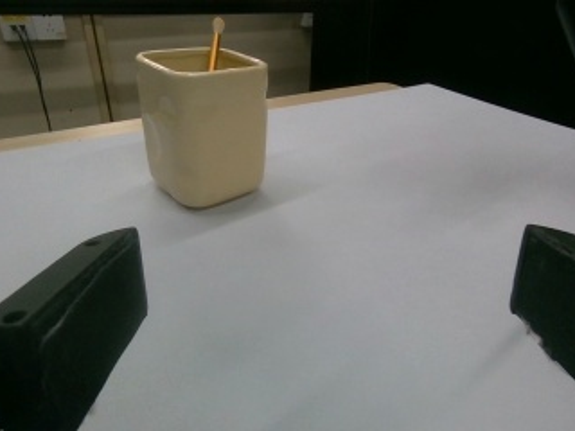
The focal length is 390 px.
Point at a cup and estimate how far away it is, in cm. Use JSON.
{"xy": [203, 106], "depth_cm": 27.0}
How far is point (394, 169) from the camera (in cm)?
41.2
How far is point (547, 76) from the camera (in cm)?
96.3
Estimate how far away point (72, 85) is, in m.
1.313
